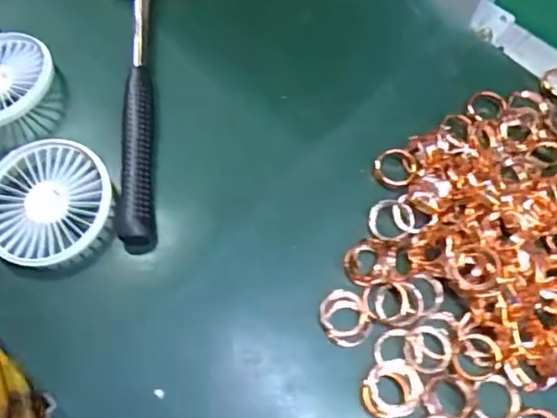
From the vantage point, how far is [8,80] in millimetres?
422

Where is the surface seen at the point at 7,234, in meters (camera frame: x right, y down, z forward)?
(-0.180, 0.017, 0.380)

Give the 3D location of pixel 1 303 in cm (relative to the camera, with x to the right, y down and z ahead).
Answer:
(-17.8, 6.1, 36.7)

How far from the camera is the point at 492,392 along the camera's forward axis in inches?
14.27

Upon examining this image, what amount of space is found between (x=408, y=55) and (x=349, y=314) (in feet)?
0.684

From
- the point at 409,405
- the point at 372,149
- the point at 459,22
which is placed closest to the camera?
the point at 409,405

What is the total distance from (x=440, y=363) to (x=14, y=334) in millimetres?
266

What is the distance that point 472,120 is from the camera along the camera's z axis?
1.373 ft

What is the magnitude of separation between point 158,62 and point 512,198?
28.5 cm

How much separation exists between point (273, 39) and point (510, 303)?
257 mm

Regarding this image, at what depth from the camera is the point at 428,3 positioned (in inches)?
18.52

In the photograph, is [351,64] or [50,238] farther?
[351,64]

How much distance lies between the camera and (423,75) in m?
0.448

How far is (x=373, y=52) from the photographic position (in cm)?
45.2

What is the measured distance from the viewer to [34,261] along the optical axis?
36.4 centimetres

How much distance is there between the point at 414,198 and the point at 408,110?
0.254ft

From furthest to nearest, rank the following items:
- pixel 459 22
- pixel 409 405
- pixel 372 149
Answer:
pixel 459 22 → pixel 372 149 → pixel 409 405

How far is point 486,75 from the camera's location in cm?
44.3

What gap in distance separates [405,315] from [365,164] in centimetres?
11.2

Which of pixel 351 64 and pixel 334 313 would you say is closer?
pixel 334 313

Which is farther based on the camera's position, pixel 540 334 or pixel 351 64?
pixel 351 64

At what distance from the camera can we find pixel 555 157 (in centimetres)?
42.3

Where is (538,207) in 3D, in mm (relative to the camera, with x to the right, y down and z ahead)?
(165, -1, 383)
